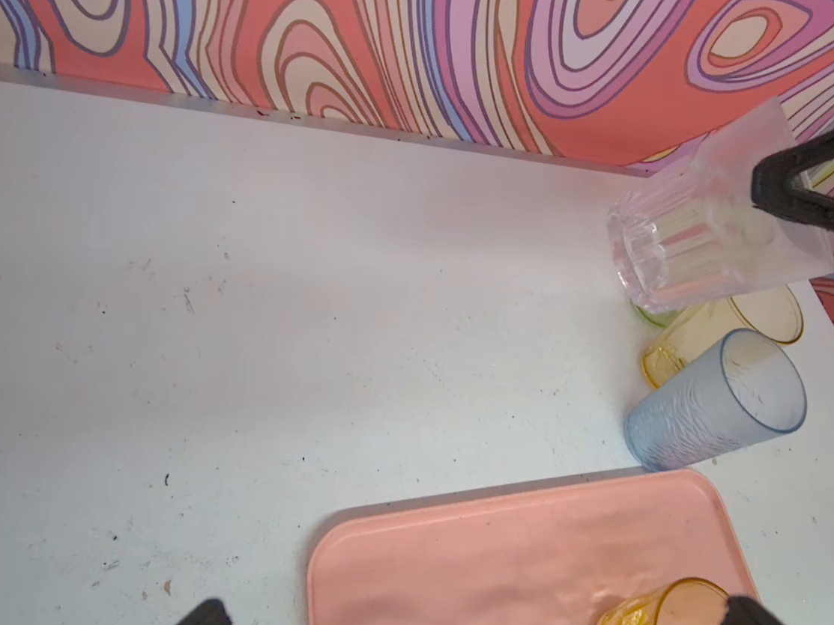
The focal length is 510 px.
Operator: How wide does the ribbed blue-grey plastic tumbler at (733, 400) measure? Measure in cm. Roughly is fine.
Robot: About 7 cm
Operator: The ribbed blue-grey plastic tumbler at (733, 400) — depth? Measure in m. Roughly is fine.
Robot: About 0.37 m
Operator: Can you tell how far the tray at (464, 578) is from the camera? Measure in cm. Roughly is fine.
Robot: About 38 cm
